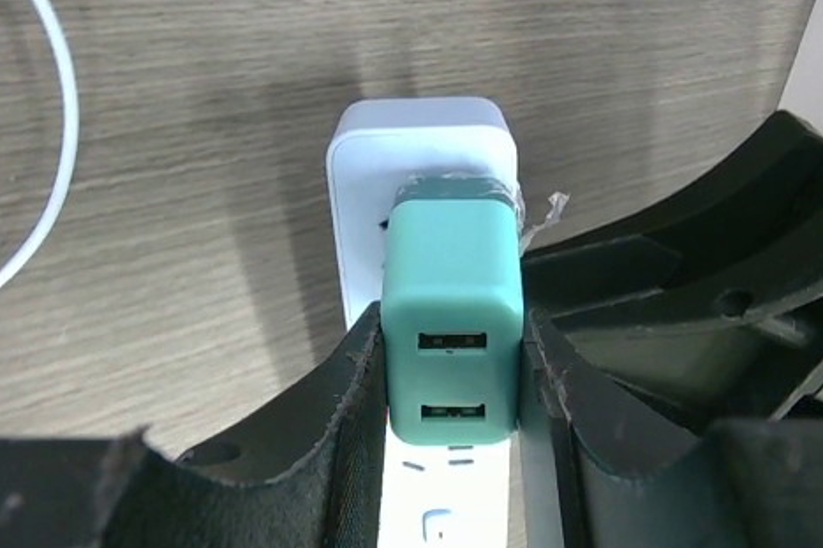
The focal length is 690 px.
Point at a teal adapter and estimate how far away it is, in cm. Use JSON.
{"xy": [452, 302], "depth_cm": 12.4}
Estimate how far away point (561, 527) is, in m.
0.080
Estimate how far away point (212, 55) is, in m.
0.183
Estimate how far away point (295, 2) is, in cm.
19.2
